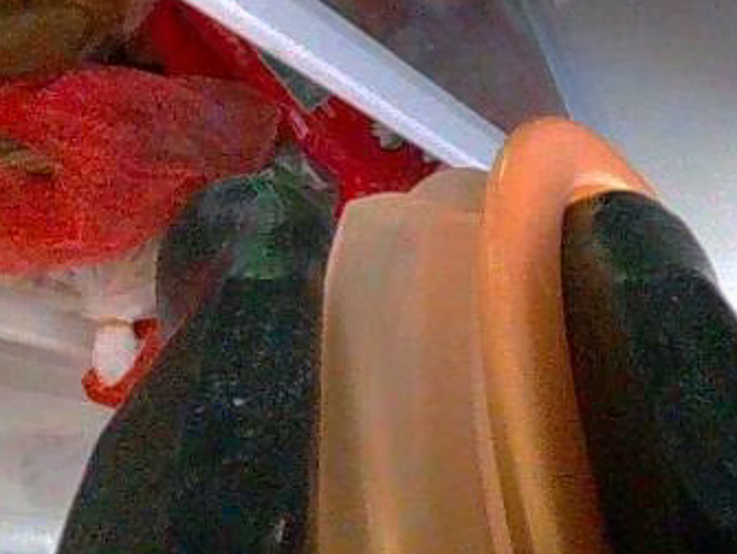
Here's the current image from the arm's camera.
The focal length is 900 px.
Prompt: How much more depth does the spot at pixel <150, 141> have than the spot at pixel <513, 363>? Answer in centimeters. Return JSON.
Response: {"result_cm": 29.4}

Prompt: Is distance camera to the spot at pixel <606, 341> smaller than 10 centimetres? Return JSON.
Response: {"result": true}

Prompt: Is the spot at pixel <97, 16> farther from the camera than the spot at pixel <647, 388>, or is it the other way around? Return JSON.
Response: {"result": "spot at pixel <97, 16>"}

